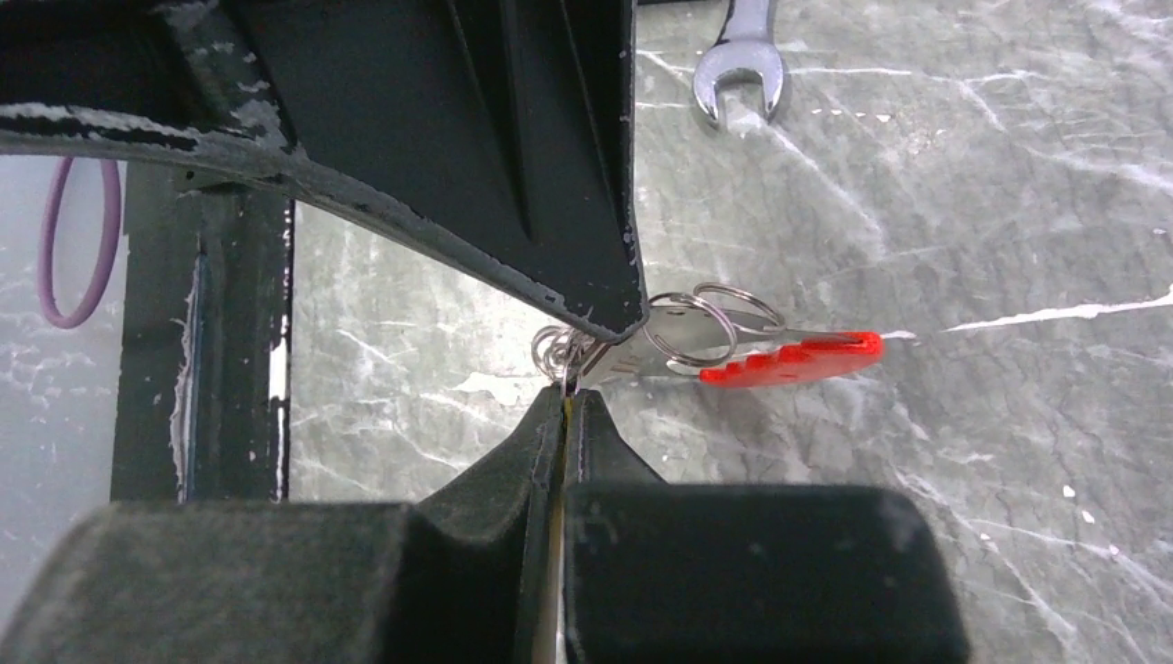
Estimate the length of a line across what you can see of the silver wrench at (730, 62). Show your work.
Actual span ~ 4.0 cm
Edges: (695, 69), (779, 54)
Span in the image = sqrt((779 - 695)**2 + (69 - 54)**2) = 85 px
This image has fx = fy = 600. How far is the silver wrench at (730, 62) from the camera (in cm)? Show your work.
Depth = focal length * actual span / span in the image = 600 * 4.0 / 85 = 28.2 cm
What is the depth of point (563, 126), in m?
0.109
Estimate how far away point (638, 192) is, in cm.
29.9
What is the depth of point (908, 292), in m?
0.259
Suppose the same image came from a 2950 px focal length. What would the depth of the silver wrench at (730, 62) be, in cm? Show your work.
Depth = focal length * actual span / span in the image = 2950 * 4.0 / 85 = 138.8 cm
